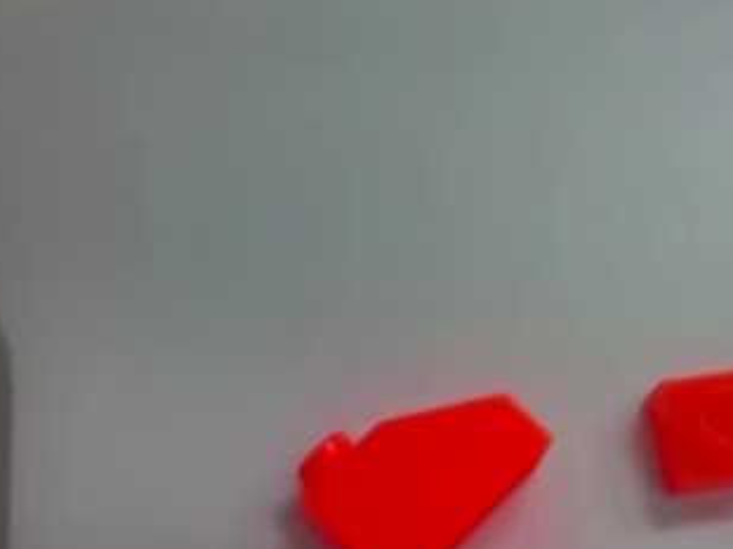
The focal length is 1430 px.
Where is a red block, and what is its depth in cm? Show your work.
Location: (394, 500)
Edges: (336, 548), (487, 396)
Size in the image = sqrt((487 - 336)**2 + (548 - 396)**2) = 214 px
Physical size ~ 3.0 cm
Distance = focal length * physical size / size in the image = 1430 * 3.0 / 214 = 20.0 cm
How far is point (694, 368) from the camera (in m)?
0.22
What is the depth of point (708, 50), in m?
0.24
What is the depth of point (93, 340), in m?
0.22
